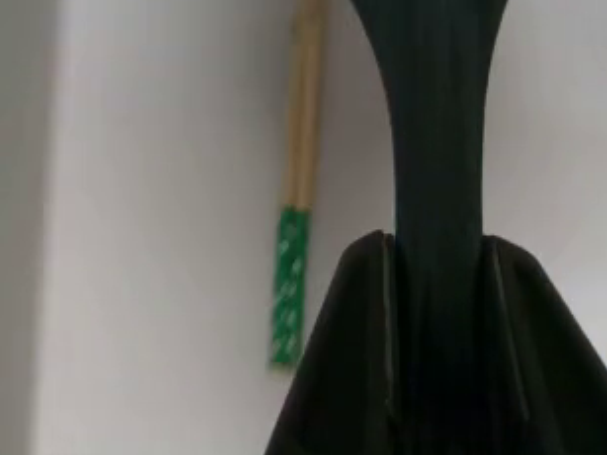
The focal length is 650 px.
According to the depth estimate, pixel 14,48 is 27.5 cm from the camera.
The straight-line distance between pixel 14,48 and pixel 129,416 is 16.3 cm.
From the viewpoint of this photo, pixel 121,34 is 30.4 cm away.
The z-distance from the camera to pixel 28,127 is 28.7 cm.
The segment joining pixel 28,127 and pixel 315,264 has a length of 13.1 cm.
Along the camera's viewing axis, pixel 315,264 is 29.4 cm out.
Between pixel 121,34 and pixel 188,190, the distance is 7.4 cm.
